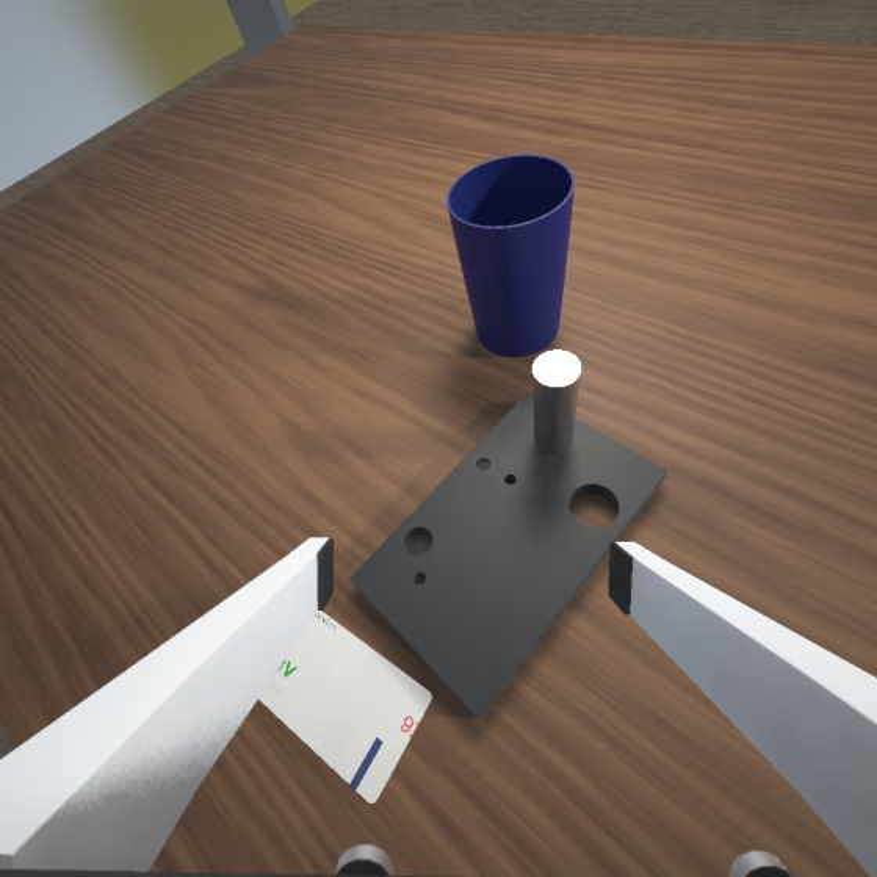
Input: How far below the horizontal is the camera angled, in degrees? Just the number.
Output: 56
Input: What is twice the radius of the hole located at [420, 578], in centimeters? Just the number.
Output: 0.7
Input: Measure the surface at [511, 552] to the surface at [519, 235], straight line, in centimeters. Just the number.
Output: 17.5
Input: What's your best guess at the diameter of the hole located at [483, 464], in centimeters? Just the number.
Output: 0.9
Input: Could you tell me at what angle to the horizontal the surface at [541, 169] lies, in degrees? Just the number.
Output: 88
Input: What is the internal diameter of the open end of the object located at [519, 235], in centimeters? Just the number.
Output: 7.1
